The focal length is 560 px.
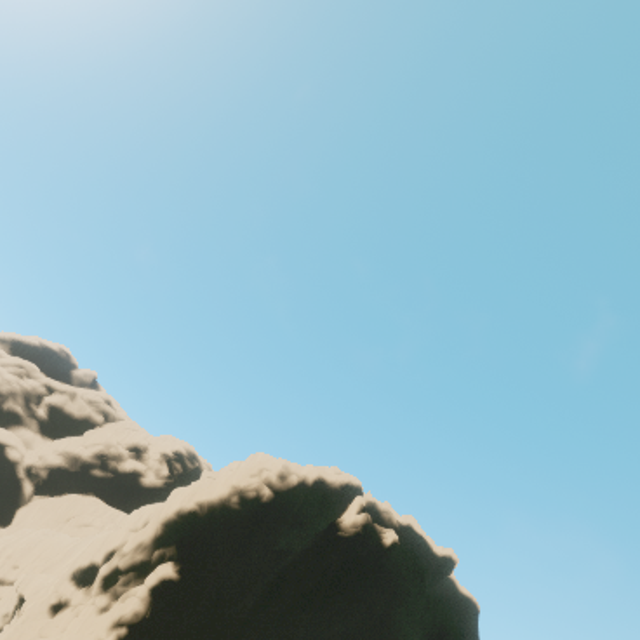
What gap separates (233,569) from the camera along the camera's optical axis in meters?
36.3

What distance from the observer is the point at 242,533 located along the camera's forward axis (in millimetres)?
37135

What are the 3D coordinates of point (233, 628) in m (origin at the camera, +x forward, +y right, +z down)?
(35.08, -5.79, 19.82)

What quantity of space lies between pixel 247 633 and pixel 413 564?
44.9ft

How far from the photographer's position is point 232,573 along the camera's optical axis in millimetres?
36240

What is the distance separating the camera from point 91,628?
3275 cm

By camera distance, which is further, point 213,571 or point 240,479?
point 240,479

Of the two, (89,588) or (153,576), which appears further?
(89,588)

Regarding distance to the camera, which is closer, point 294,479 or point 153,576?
point 153,576

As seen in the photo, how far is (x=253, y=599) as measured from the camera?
3594 cm

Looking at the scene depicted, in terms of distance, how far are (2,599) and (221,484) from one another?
22.2 meters

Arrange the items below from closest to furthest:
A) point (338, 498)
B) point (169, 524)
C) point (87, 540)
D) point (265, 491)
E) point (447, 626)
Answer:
point (169, 524) → point (265, 491) → point (338, 498) → point (447, 626) → point (87, 540)

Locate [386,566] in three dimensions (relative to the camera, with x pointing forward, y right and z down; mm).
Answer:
(39401, 4121, 17052)

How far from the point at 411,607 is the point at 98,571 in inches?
902

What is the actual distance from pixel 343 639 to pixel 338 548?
229 inches

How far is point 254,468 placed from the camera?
40.2m

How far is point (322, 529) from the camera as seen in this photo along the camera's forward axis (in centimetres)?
4021

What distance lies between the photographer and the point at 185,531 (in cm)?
3567

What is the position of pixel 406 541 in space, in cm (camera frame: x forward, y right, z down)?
(4343, 594, 1687)

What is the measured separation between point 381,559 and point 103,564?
19.2 meters

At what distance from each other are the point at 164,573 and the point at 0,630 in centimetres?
1675

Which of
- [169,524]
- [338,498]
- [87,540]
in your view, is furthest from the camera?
[87,540]

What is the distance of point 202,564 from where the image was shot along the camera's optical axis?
35007 millimetres
